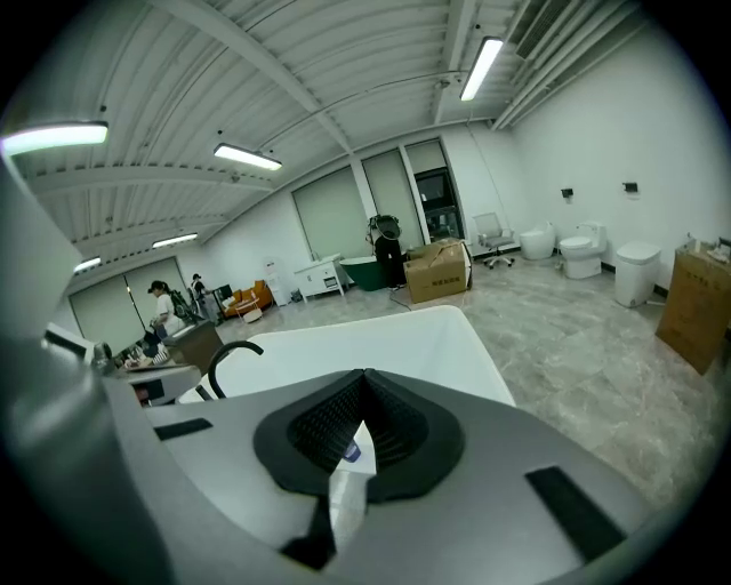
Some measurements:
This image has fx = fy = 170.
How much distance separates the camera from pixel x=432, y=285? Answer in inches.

Approximately 82.3 in.

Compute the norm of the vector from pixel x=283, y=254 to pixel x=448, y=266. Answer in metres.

Somewhere around 3.818 m.

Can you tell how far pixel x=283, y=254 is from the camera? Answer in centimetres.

410.0 cm.

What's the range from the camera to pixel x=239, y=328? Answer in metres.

It's about 3.494 m away.

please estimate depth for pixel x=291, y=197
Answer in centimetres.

362.8 cm or so.

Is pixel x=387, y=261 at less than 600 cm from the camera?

Yes.

